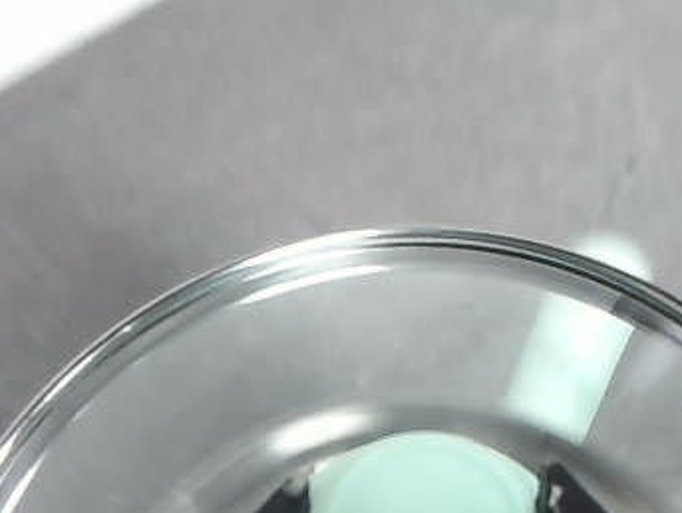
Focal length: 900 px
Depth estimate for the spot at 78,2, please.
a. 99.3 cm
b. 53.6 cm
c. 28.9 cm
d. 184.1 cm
b. 53.6 cm
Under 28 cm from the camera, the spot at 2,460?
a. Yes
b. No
a. Yes
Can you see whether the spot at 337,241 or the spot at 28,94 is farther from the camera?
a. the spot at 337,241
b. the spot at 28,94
b. the spot at 28,94
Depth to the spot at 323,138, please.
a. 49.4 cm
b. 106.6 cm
a. 49.4 cm
